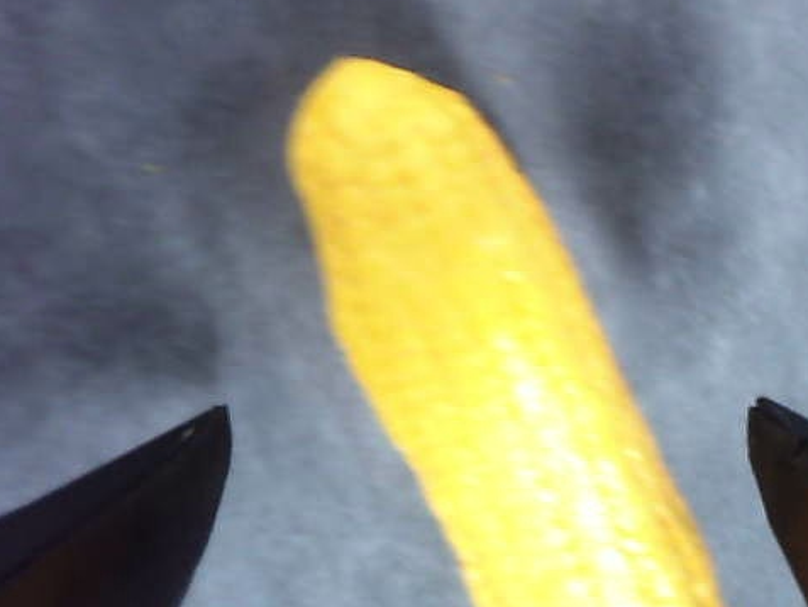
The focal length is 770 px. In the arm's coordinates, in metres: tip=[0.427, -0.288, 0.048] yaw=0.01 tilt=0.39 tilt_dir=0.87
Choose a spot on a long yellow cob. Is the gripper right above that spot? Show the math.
Long yellow cob: at (497, 407)
Going straight down, the gripper lands at: (491, 427)
Error right in the picture ≈ -0.001 m
Error up in the picture ≈ 0.005 m
Picture right, in the arm's axes = (cos(yaw), sin(yaw)) = (cos(0.01), sin(0.01)) = (1.000, 0.010)
Picture up, in the arm's axes = (-sin(yaw), cos(yaw)) = (-0.010, 1.000)
Move = error right × picture right + error up × picture up = -0.001 × (1.000, 0.010) + 0.005 × (-0.010, 1.000) = (-0.001, 0.005) m
Target = tip + move = (0.427, -0.288) + (-0.001, 0.005) = (0.426, -0.283) m
Length of the move = √((-0.001)² + 0.005²) = 0.005 m
Lined up (within 0.02 m)? 0.005 < 0.02, so yes
